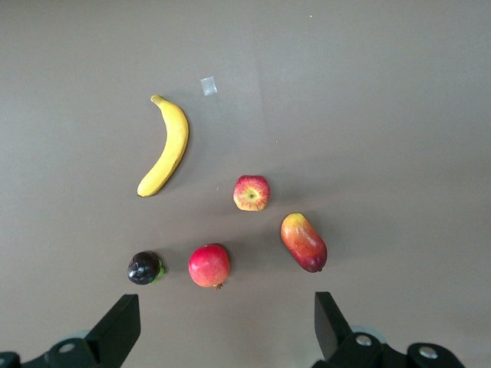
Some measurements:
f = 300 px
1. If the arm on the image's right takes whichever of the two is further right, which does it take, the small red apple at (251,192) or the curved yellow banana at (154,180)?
The small red apple
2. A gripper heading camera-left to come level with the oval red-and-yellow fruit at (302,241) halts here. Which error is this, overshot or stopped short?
Overshot
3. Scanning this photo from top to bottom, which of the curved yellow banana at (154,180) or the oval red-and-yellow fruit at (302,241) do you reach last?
The oval red-and-yellow fruit
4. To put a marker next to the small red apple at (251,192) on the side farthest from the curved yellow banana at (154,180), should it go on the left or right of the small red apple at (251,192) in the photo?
Right
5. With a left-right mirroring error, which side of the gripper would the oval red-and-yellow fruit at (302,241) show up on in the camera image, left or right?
Left
